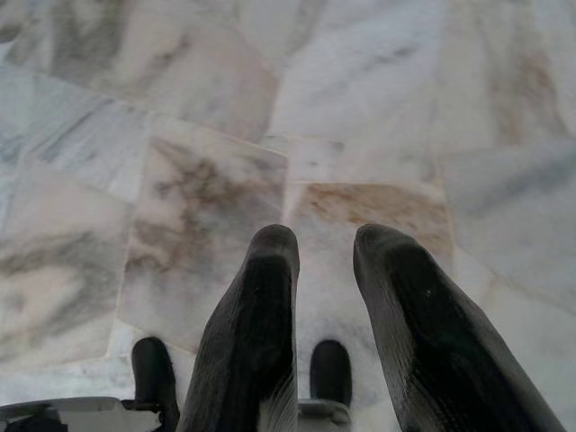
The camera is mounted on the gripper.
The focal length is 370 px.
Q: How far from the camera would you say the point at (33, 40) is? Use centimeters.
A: 94.2
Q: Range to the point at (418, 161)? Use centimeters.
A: 71.3
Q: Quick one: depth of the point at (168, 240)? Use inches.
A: 29.4
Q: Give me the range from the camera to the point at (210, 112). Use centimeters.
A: 81.9
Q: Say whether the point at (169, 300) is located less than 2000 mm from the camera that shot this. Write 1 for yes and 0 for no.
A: 1
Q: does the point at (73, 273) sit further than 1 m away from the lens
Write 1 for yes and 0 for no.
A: 0
